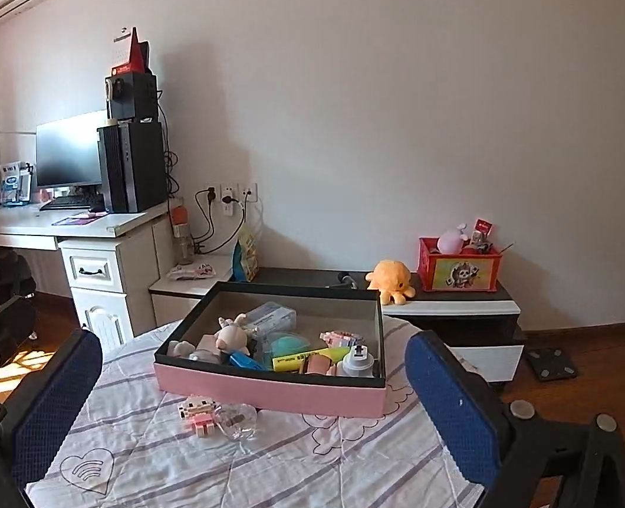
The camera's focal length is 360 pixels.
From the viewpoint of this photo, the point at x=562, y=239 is 148.0 cm away.
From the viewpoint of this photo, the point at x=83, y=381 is 8.6 cm away.
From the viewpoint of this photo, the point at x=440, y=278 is 138.9 cm away.
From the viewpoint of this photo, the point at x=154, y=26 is 137.6 cm away.
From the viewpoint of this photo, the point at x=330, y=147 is 148.7 cm away.
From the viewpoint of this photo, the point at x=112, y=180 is 126.4 cm away.
